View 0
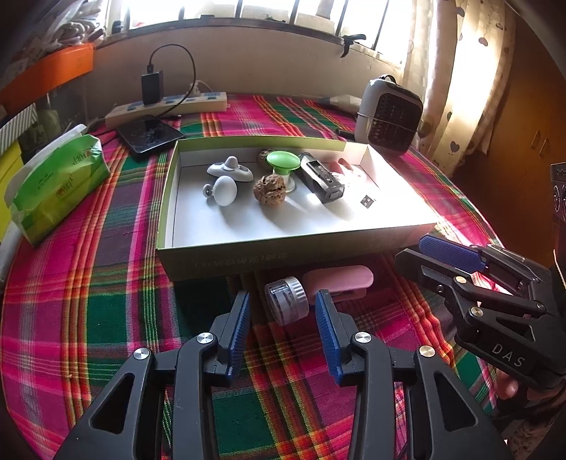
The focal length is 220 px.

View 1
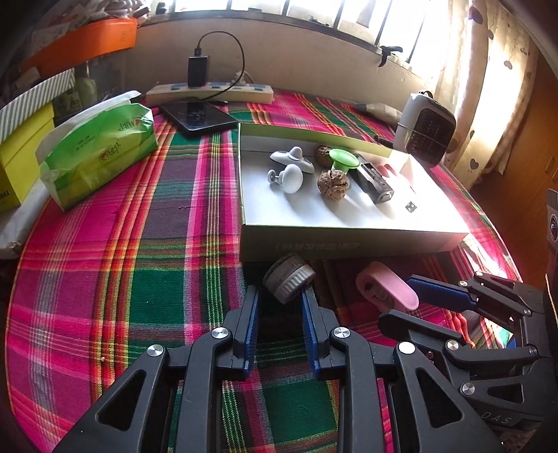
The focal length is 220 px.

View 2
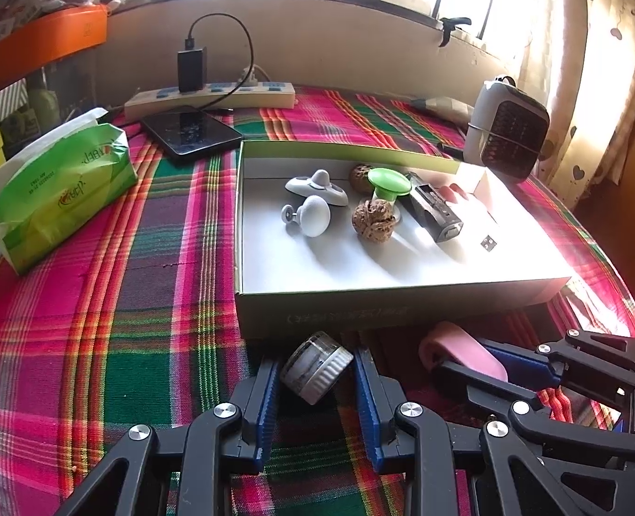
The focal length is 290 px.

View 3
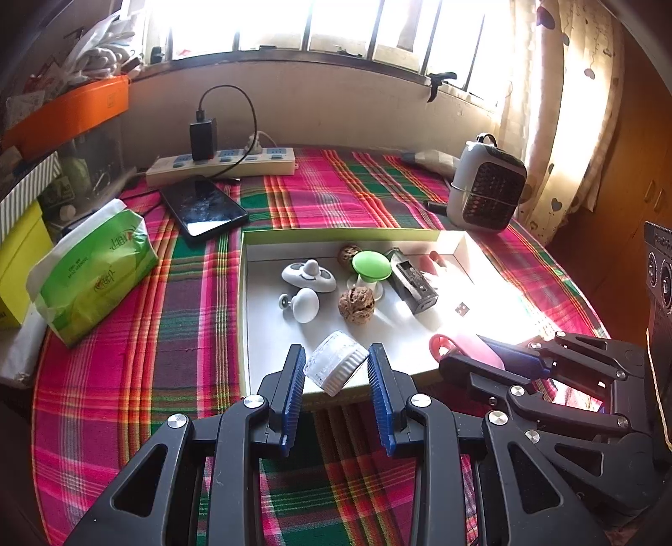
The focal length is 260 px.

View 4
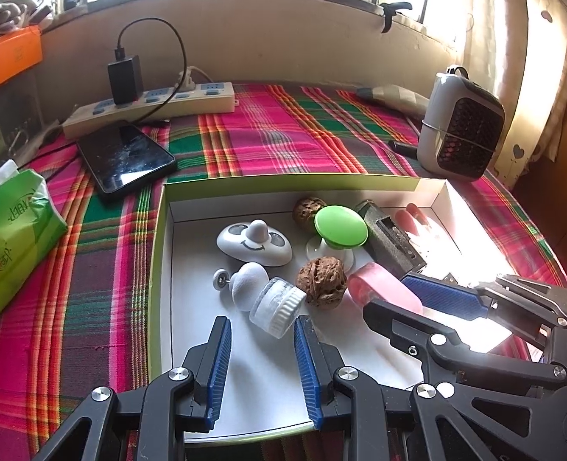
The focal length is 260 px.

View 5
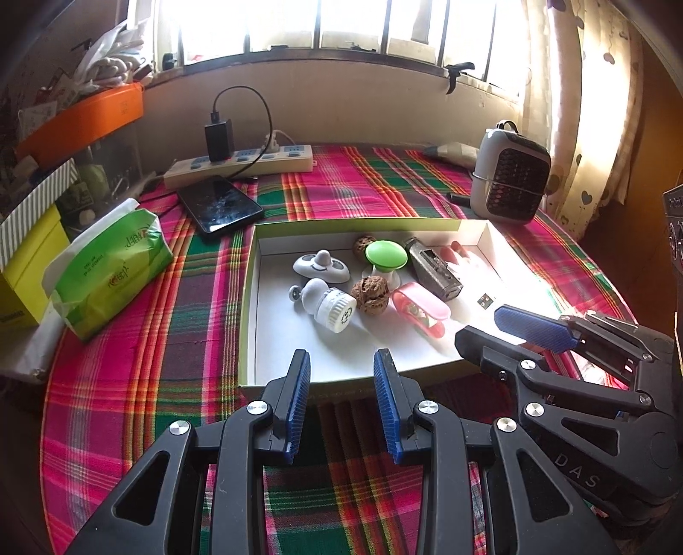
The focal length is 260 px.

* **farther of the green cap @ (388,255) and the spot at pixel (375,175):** spot at pixel (375,175)
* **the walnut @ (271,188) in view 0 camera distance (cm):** 18
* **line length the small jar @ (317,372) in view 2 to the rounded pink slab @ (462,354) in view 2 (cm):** 7
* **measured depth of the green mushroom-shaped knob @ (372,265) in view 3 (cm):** 21
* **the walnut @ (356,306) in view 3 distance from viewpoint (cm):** 19
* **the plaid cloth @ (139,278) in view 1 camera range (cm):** 12
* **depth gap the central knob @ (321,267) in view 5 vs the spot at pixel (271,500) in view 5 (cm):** 9
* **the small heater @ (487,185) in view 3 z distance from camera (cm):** 29
